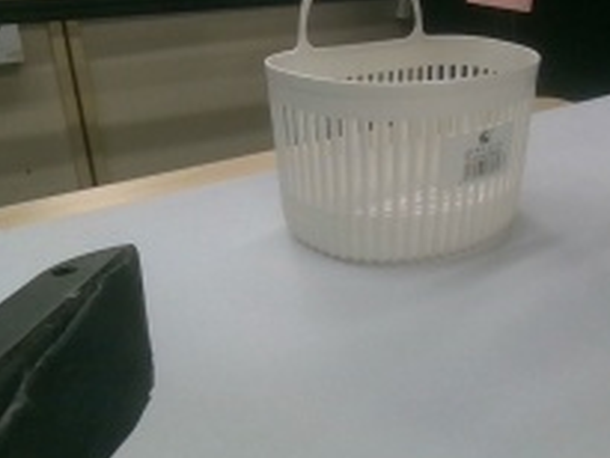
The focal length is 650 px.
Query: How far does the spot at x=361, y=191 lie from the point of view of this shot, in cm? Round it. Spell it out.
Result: thirty-three centimetres
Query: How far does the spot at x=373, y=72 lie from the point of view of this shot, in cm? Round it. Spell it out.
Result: forty-one centimetres
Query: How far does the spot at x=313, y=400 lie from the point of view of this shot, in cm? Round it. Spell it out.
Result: twenty-five centimetres
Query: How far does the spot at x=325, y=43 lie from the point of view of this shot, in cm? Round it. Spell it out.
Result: one hundred sixty-nine centimetres
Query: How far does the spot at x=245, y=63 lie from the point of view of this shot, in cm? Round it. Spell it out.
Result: one hundred sixty-one centimetres
